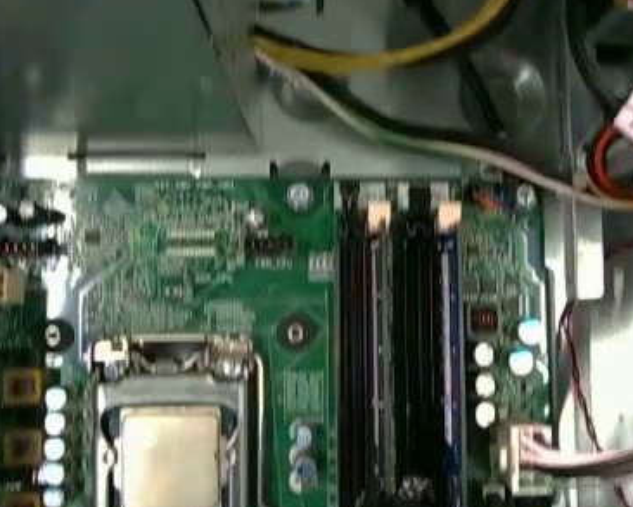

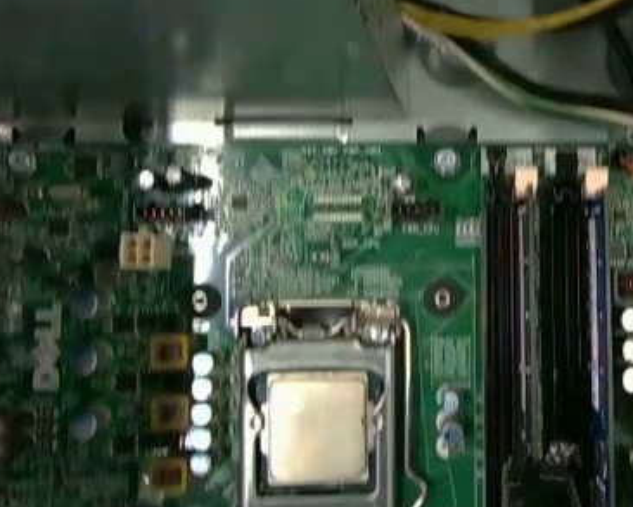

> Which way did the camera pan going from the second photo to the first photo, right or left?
right
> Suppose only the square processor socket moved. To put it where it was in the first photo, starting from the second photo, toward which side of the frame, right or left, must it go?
left
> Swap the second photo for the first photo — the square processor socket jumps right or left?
left
